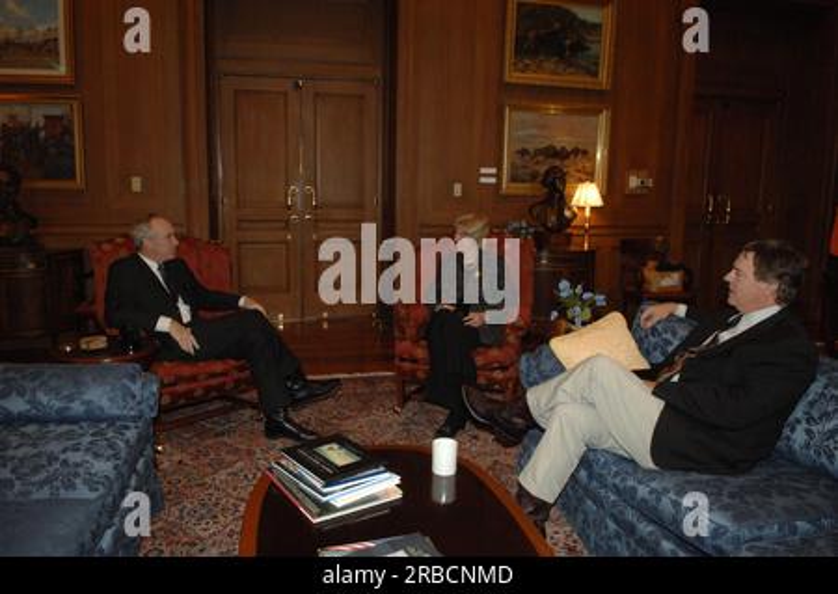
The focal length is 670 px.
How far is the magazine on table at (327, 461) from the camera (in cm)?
214.8
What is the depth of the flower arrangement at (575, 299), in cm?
338.3
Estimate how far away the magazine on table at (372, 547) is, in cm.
177.1
